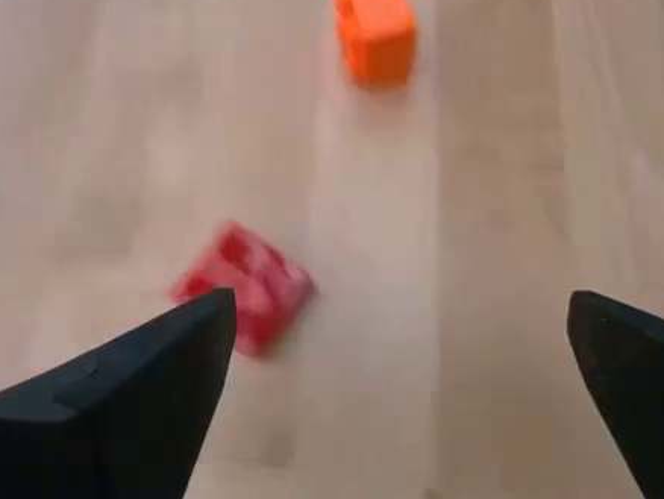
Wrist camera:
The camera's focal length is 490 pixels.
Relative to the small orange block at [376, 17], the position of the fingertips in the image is lower.
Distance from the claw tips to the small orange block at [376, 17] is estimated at 10.9 cm.
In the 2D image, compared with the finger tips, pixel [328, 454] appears lower.
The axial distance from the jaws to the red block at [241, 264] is 4.3 cm.
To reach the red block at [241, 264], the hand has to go left.
